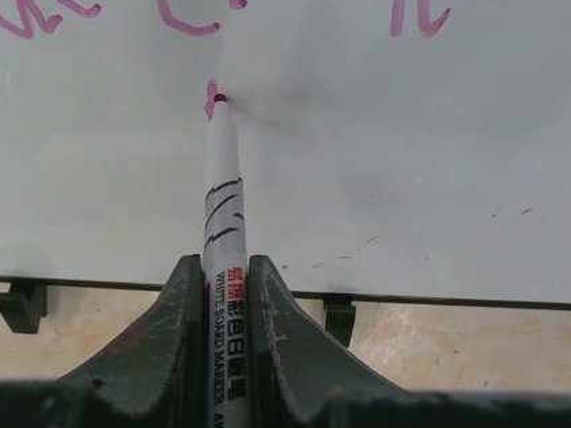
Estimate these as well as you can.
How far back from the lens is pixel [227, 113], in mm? Roughly 169mm
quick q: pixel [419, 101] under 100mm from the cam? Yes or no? No
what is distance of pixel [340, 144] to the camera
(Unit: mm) Roughly 188mm
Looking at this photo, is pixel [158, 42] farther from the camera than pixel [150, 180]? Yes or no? No
